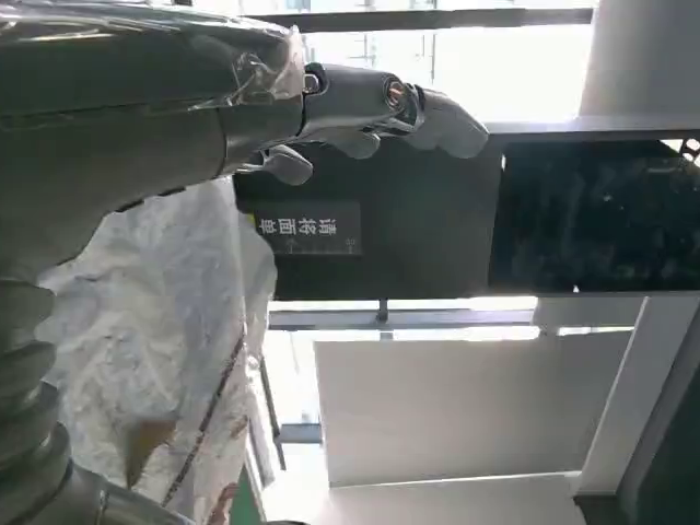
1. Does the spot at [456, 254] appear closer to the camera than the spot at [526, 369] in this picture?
yes
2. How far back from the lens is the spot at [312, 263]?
40cm
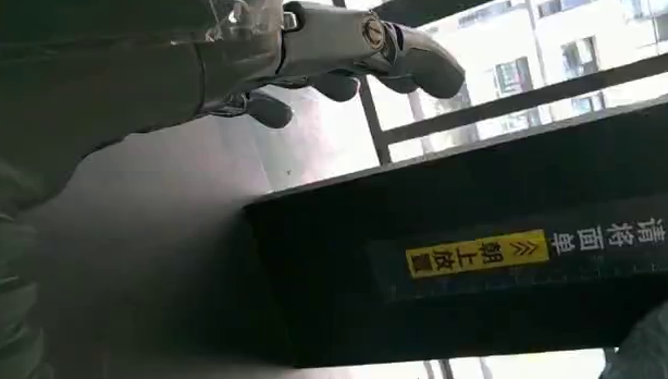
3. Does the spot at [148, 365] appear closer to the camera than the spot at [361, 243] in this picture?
yes
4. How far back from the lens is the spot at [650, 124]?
26cm
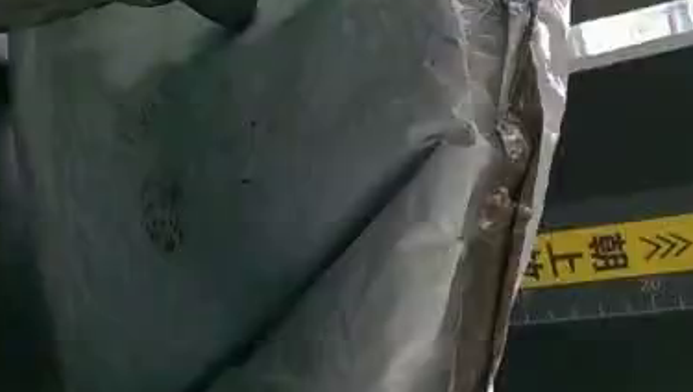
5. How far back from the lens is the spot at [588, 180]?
30cm
